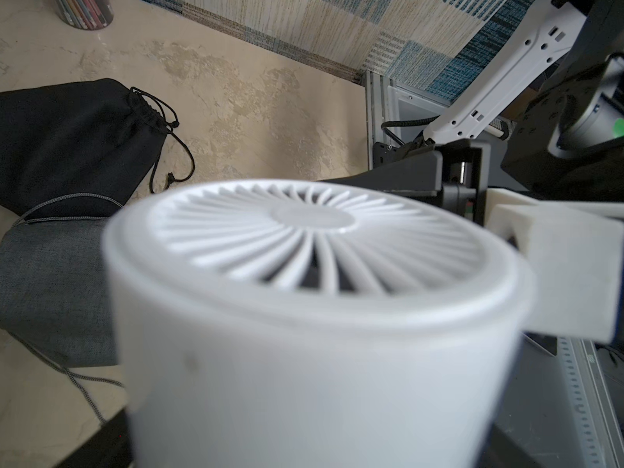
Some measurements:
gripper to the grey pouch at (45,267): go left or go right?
Looks like left.
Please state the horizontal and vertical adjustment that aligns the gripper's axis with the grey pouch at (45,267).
You'd move 28 centimeters to the left and 8 centimeters down.
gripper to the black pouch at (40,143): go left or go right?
Looks like left.
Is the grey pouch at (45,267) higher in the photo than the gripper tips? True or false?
True.
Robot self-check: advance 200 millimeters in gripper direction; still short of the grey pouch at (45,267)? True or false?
false
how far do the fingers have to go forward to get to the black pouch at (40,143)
Approximately 24 centimeters.
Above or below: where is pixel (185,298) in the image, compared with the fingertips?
Pixel (185,298) appears above the fingertips in the image.
